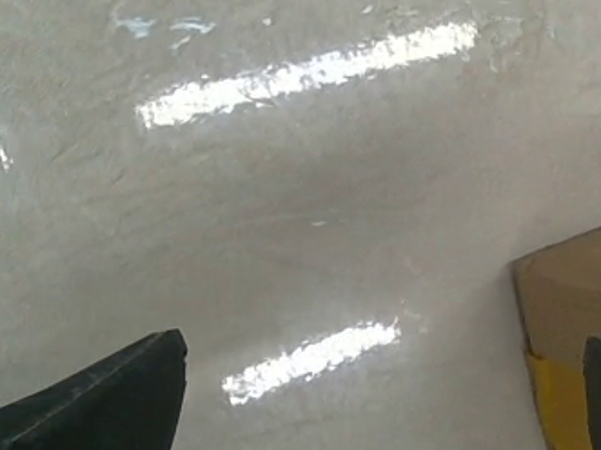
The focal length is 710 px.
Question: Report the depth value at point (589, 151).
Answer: 27.4 cm

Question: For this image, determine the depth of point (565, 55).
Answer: 27.0 cm

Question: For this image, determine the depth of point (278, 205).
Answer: 24.3 cm

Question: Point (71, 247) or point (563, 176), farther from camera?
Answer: point (563, 176)

